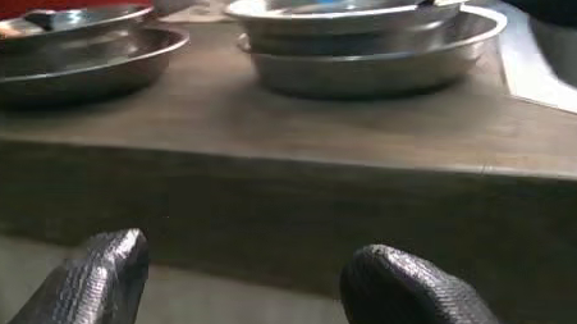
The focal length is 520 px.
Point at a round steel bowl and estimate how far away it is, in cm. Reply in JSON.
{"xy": [387, 69], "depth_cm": 28.3}
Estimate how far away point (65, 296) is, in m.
0.070
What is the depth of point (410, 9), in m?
0.268
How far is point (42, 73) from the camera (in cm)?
36.5
